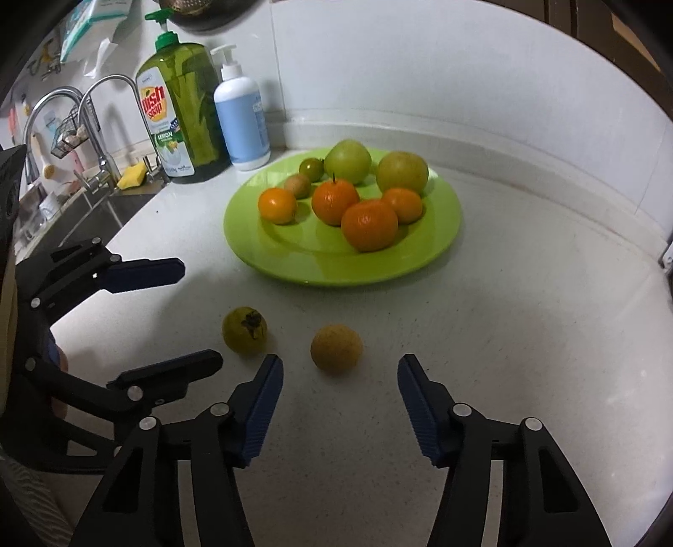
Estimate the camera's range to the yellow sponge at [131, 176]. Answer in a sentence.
Along the camera's viewing axis, the yellow sponge at [131, 176] is 39.6 cm out.
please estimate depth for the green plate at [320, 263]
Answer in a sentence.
Measured from the camera, the green plate at [320, 263] is 18.4 cm away.
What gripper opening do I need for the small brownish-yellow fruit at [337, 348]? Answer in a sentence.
To fit around the small brownish-yellow fruit at [337, 348], the fingers should spread 2.8 cm.
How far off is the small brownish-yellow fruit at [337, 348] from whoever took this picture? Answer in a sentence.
From the viewpoint of this photo, the small brownish-yellow fruit at [337, 348] is 13.5 cm away.
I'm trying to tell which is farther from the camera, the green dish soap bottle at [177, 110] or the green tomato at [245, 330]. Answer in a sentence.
From the camera's viewpoint, the farther of the green dish soap bottle at [177, 110] and the green tomato at [245, 330] is the green dish soap bottle.
